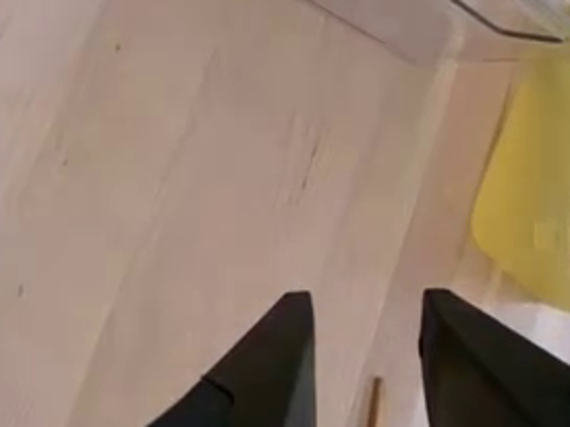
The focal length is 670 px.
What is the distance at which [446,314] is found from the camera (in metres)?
0.09

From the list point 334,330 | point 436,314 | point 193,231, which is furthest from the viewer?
point 334,330

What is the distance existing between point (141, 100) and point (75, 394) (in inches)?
4.39

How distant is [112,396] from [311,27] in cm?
17.9

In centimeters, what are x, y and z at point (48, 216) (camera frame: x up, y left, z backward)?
(-0.1, 8.2, -23.6)

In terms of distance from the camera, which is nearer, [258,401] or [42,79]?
[258,401]

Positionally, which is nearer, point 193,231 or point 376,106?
point 193,231

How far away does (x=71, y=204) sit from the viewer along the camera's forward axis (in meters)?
0.24

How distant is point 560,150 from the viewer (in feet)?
1.15

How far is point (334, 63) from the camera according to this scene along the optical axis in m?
0.32

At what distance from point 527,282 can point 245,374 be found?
1.147 feet

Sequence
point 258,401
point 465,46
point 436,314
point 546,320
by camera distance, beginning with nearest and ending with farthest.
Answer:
point 258,401, point 436,314, point 465,46, point 546,320

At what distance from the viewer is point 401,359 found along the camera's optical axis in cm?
35.4

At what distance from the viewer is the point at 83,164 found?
0.24m

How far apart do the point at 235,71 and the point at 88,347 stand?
125 millimetres

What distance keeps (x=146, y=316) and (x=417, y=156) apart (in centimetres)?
17.0

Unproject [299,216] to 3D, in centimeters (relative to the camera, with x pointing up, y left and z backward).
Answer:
(-0.1, -0.7, -30.6)

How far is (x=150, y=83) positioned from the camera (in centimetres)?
25.8

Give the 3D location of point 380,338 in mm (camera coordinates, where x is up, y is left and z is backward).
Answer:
(-64, -49, -343)

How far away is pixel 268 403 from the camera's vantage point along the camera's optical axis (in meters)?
0.07

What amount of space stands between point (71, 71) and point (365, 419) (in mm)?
218

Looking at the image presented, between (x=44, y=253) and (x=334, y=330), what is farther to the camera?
(x=334, y=330)

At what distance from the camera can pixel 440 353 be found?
9.3 cm
